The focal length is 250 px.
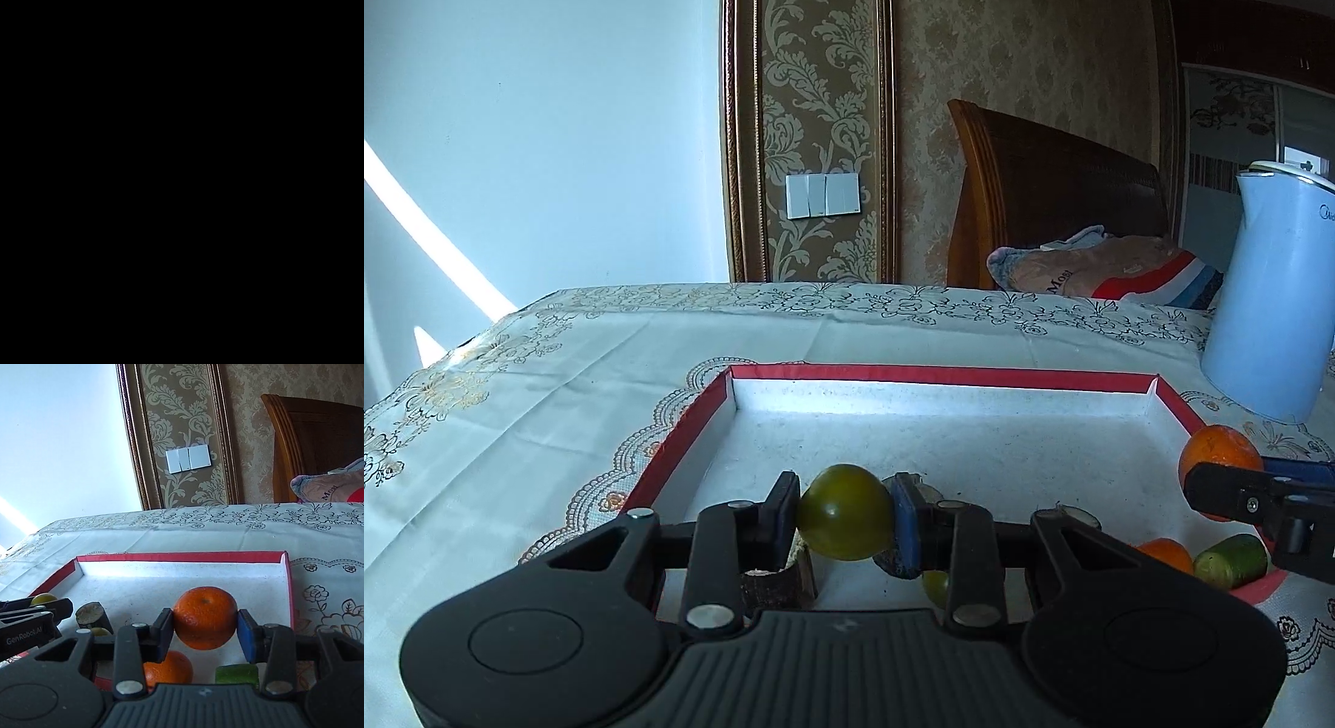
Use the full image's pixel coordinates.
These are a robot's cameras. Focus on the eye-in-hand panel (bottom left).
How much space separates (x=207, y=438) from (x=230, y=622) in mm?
956

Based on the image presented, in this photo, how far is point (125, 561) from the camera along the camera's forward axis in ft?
1.179

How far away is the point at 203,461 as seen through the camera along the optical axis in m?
0.977

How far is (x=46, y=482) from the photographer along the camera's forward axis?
0.873 metres

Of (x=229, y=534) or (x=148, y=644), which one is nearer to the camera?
(x=148, y=644)

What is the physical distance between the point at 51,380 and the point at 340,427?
143.4 centimetres

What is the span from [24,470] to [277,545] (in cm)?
93.3

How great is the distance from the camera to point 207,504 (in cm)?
105.5

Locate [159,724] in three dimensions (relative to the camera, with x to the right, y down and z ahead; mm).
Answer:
(-5, 37, 44)

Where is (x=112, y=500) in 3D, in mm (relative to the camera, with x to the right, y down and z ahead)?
(-275, -178, 978)

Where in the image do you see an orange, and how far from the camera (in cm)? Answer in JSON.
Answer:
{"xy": [205, 622], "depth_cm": 12.8}

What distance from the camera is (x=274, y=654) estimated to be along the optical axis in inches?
2.76

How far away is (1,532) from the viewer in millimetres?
863

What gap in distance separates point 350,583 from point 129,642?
0.892 ft

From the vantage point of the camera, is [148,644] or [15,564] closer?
[148,644]

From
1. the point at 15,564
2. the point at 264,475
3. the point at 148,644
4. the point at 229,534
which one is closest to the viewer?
the point at 148,644

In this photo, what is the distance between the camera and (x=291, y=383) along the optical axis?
105.0 centimetres

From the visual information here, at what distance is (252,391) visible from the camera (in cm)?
100.1
